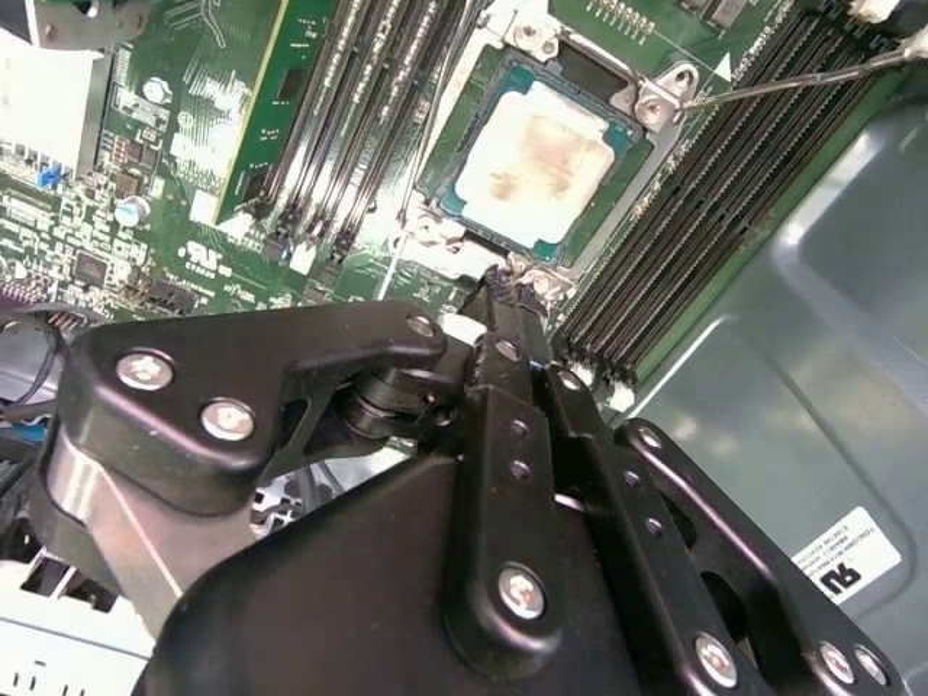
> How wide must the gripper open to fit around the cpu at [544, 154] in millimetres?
43
